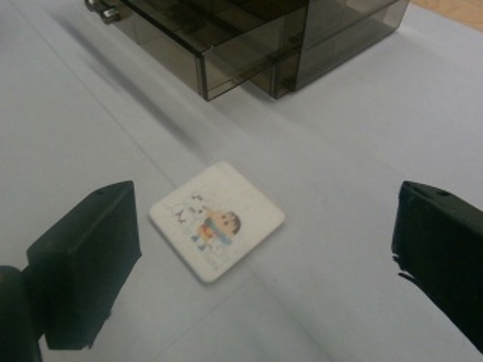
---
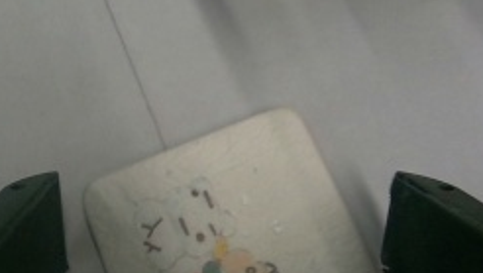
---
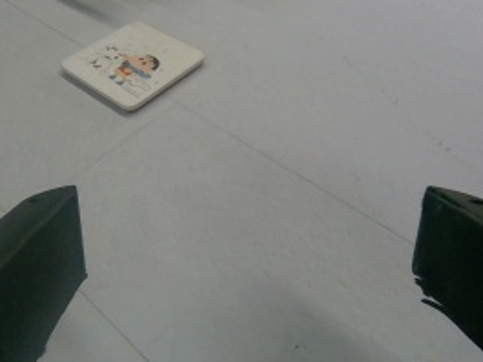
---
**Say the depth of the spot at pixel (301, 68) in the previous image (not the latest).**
12.0 cm

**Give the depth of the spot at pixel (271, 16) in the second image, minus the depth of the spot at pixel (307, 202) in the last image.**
-4.3 cm

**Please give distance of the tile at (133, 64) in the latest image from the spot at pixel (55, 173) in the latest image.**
7.3 cm

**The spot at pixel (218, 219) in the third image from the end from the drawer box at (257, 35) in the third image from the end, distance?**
10.7 cm

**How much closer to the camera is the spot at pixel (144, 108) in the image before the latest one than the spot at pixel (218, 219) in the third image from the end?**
6.9 cm

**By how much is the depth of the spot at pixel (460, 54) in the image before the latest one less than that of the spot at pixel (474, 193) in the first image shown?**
6.8 cm

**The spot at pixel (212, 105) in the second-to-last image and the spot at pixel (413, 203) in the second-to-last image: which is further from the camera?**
the spot at pixel (212, 105) in the second-to-last image

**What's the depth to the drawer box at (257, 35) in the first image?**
18.7 cm

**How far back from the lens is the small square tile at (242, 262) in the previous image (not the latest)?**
9.7 cm

